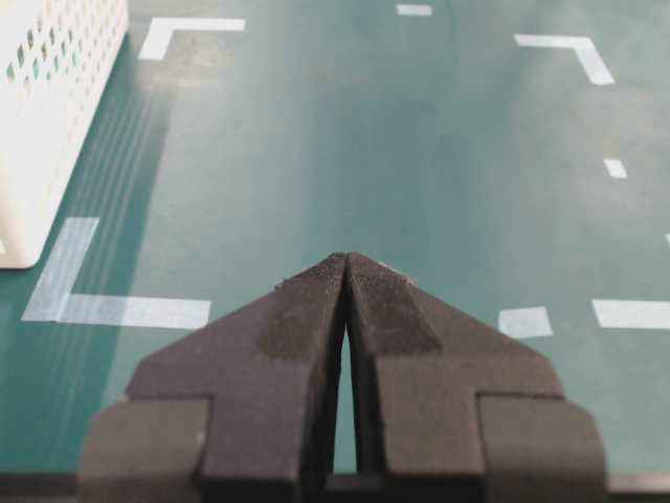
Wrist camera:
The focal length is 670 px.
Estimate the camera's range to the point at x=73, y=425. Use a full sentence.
Judging by eye, the point at x=73, y=425 is 0.294 m from the camera.
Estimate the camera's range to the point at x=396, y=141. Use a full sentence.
Judging by eye, the point at x=396, y=141 is 0.459 m from the camera.
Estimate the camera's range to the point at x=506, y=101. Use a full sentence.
Judging by eye, the point at x=506, y=101 is 0.504 m from the camera.
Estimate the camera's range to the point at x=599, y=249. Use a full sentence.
Judging by eye, the point at x=599, y=249 is 0.392 m from the camera.
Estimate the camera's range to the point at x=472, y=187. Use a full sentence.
Judging by eye, the point at x=472, y=187 is 0.428 m from the camera.
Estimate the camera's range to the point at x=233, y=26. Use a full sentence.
Judging by eye, the point at x=233, y=26 is 0.566 m from the camera.
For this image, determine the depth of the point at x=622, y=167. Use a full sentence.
Judging by eye, the point at x=622, y=167 is 0.452 m from the camera.
